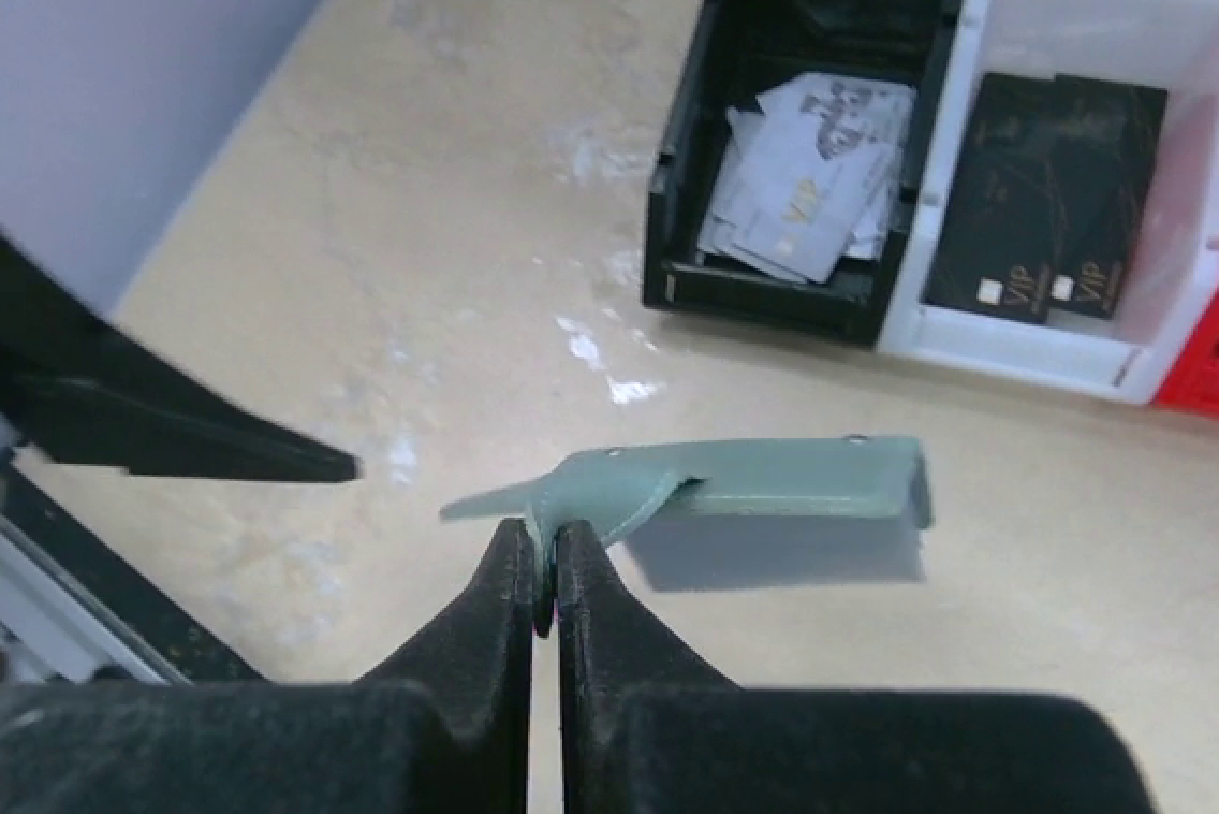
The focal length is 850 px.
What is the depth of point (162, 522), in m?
0.517
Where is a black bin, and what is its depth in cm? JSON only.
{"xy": [790, 9], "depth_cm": 44.3}
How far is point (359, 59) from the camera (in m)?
0.549
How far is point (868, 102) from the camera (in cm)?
45.6
